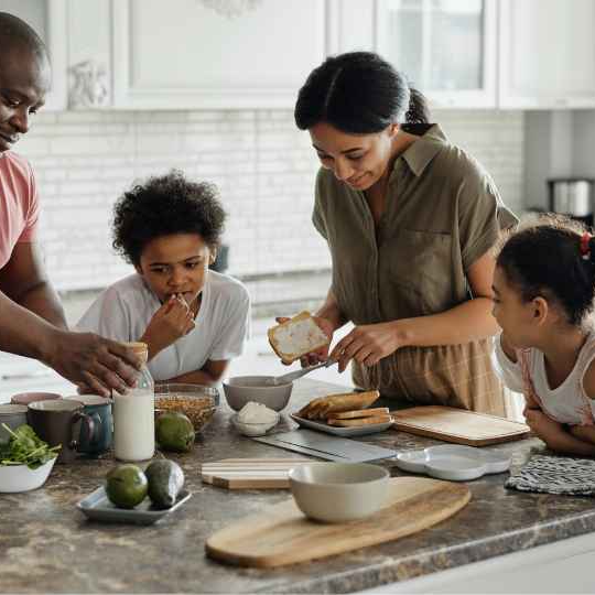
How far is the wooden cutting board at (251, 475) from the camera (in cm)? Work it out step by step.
Edges: (206, 462), (312, 462)
True span: about 18.7 cm
Span in the image = 312 - 206 = 106 px
Focal length: about 1140 px
Distance from the camera = focal length * true span / span in the image = 1140 * 18.7 / 106 = 201.1 cm
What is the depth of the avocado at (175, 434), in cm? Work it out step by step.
Edges: (175, 411), (175, 453)
True span: about 8.2 cm
Span in the image = 453 - 411 = 42 px
Distance from the camera = focal length * true span / span in the image = 1140 * 8.2 / 42 = 222.6 cm
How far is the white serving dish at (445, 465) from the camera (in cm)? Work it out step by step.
Edges: (394, 463), (511, 463)
True span: about 21.7 cm
Span in the image = 511 - 394 = 117 px
Distance from the camera = focal length * true span / span in the image = 1140 * 21.7 / 117 = 211.4 cm
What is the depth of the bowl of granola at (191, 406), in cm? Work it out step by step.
Edges: (154, 407), (219, 407)
True span: about 13.7 cm
Span in the image = 219 - 154 = 65 px
Distance from the camera = focal length * true span / span in the image = 1140 * 13.7 / 65 = 240.3 cm
